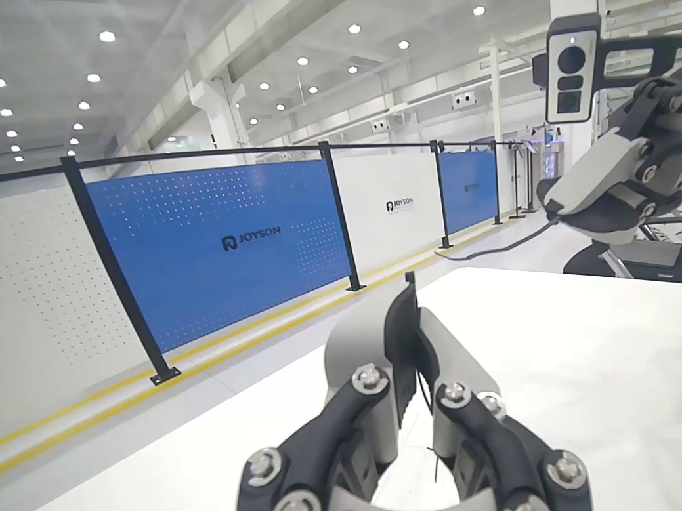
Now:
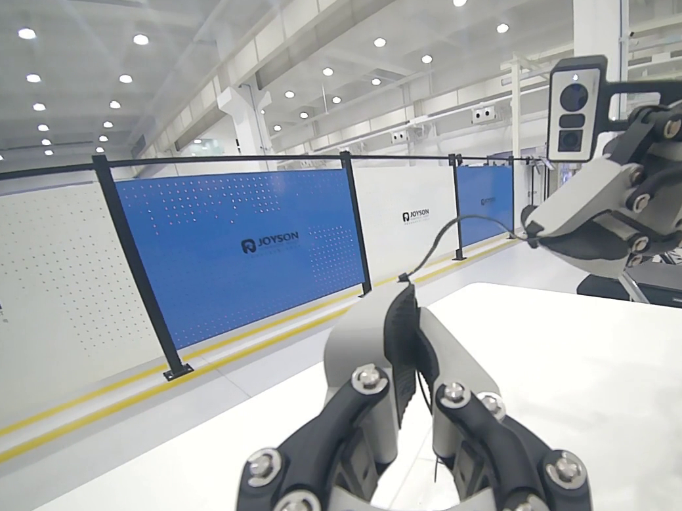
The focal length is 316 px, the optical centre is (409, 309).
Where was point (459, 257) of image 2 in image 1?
[446, 245]
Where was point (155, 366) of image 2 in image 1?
[141, 371]
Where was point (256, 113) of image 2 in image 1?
[231, 106]
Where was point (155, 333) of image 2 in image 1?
[139, 338]
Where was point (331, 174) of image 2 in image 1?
[310, 165]
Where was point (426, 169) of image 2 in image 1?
[408, 156]
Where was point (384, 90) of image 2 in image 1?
[362, 78]
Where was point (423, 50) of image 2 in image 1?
[399, 35]
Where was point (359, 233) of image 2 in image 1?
[343, 225]
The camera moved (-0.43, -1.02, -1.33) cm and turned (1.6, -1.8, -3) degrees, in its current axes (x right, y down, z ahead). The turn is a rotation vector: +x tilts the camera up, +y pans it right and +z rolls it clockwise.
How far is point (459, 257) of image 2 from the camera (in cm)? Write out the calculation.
In image 1: (446, 245)
Lens distortion: small
Corrected for the turn = (446, 245) rotated by (-1.6, 1.8, 3) degrees = (459, 256)
Shift in y = 256 − 257 = -1 px, too small to triangulate
Depth ≈ 366.8 cm
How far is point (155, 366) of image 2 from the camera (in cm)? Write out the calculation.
In image 1: (141, 371)
Lens distortion: too large to triangulate
Depth ≈ 172.2 cm
